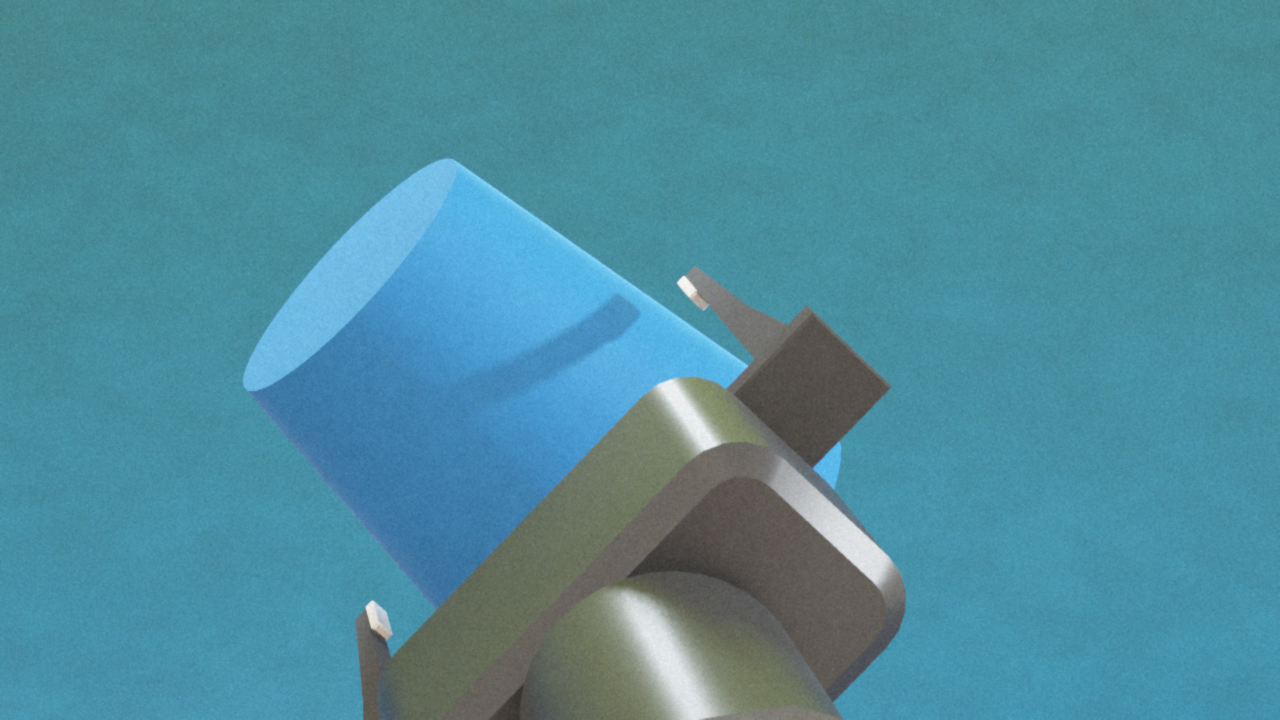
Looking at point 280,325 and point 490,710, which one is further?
point 280,325

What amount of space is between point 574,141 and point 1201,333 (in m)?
0.583

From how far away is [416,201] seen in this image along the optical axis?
0.630 meters

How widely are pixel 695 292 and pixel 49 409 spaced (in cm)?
192.1

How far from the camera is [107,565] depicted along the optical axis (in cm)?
233.6

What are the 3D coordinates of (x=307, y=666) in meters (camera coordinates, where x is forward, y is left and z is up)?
(2.257, 0.242, -0.223)

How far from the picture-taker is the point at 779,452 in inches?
19.33

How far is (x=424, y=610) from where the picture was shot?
230.2cm

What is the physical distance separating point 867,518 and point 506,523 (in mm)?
1787

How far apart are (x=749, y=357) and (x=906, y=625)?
0.326m

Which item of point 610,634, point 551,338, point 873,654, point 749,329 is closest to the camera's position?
point 610,634

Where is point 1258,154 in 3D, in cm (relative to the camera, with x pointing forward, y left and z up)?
(275.1, -54.8, 18.2)

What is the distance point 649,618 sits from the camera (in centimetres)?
46.0

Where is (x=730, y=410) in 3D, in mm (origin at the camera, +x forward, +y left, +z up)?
(504, -15, -8)

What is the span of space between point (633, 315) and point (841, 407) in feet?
0.329

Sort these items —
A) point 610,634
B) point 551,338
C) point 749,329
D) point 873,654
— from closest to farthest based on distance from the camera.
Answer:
point 610,634, point 873,654, point 749,329, point 551,338

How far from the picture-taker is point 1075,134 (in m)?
2.772

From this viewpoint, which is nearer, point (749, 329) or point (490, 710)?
point (490, 710)

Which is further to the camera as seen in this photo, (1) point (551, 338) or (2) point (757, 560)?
(1) point (551, 338)

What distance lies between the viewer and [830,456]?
0.638 meters

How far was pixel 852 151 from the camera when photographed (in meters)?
2.749

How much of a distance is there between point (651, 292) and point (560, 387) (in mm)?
1987

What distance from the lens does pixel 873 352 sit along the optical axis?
2536 millimetres
